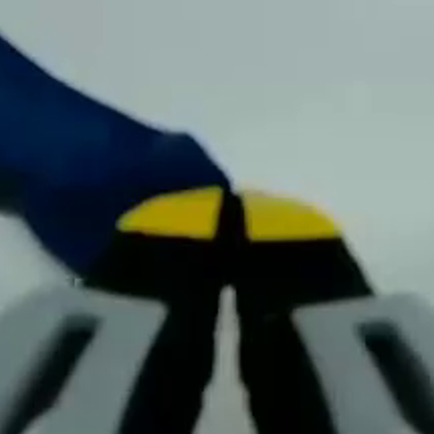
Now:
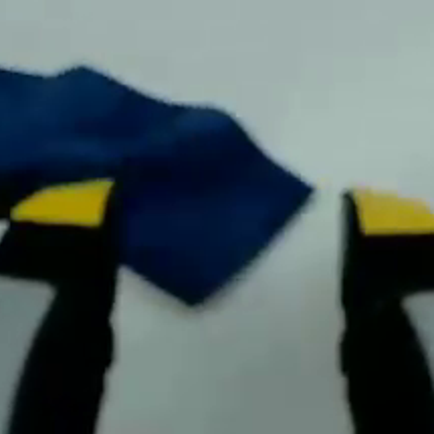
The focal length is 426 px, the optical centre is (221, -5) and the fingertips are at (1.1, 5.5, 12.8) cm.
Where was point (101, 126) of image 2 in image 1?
[83, 151]
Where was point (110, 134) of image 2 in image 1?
[86, 160]
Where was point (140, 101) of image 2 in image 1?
[125, 129]
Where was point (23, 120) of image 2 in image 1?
[18, 114]
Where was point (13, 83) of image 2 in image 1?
[19, 68]
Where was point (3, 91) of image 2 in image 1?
[5, 70]
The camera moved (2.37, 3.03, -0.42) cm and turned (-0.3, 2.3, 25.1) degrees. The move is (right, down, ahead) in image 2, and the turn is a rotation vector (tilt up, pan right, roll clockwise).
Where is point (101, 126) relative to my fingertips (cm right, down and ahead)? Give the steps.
In image 1: (83, 151)
Lens distortion: too large to triangulate
Depth by eye ≈ 17.2 cm
Right of the camera ≈ -5.1 cm
Down from the camera ≈ 5.6 cm
From the fingertips = (right, down, depth) − fingertips = (-5.1, 5.6, 17.2) − (1.1, 5.5, 12.8) = (-6.2, 0.1, 4.4) cm
Is that point where the fingertips would close? no
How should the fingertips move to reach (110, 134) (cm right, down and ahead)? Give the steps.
In image 1: (86, 160)
Lens distortion: too large to triangulate
Depth by eye ≈ 16.9 cm
Right of the camera ≈ -4.7 cm
Down from the camera ≈ 5.9 cm
From the fingertips = (right, down, depth) − fingertips = (-4.7, 5.9, 16.9) − (1.1, 5.5, 12.8) = (-5.8, 0.4, 4.1) cm
Is that point where the fingertips would close? no
